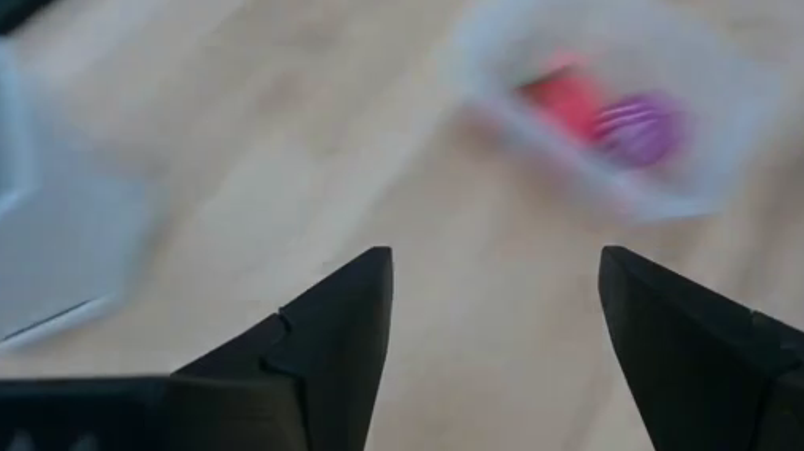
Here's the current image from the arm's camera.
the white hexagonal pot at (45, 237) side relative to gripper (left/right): Left
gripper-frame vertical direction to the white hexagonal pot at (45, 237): Down
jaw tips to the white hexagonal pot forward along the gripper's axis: 11.7 centimeters
